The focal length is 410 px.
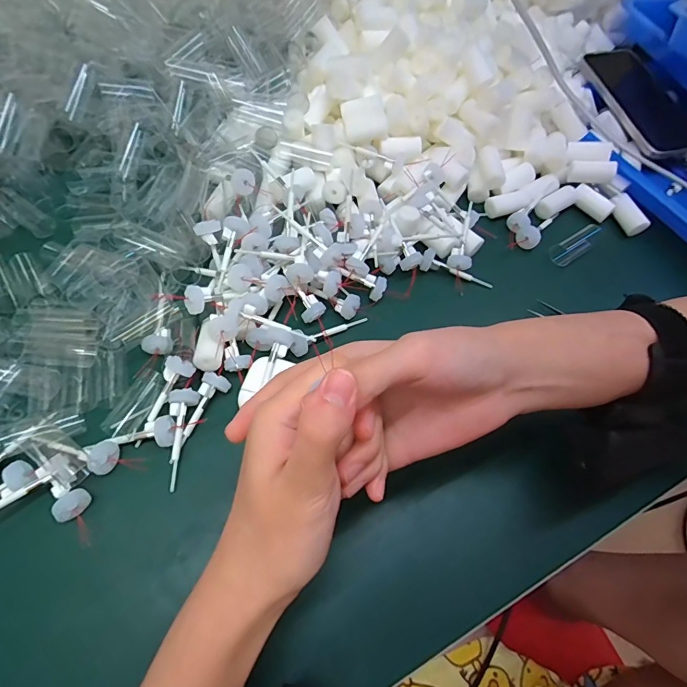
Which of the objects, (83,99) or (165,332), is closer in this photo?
(165,332)

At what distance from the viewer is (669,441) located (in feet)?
0.86

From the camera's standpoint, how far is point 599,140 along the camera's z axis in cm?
42.9

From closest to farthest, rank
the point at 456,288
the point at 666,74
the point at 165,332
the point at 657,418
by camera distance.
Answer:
the point at 657,418 < the point at 165,332 < the point at 456,288 < the point at 666,74

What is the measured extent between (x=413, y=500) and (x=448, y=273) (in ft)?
0.64

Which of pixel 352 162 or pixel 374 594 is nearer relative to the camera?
pixel 374 594

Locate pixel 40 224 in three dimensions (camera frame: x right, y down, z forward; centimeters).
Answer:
(-26.9, -10.6, 36.7)

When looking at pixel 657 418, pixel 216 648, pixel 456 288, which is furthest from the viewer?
pixel 456 288

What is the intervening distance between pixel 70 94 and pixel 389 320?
369 millimetres

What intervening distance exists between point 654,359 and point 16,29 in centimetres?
57.8

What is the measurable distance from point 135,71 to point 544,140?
42.4cm

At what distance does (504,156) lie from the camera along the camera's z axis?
43.6 cm

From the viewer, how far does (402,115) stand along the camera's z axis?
0.39m

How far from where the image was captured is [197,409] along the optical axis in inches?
11.76

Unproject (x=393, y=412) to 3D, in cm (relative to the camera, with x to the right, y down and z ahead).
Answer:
(2.7, 3.7, 22.5)

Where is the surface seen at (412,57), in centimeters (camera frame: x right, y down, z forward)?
(6.9, -28.7, 40.9)

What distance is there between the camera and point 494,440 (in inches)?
11.25

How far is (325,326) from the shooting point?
339 mm

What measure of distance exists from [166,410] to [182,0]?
436 mm

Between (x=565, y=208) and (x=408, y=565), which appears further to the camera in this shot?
(x=565, y=208)

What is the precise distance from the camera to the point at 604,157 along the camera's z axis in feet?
1.34

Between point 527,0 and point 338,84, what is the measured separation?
0.35 m

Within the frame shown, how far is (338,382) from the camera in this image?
16.0 cm
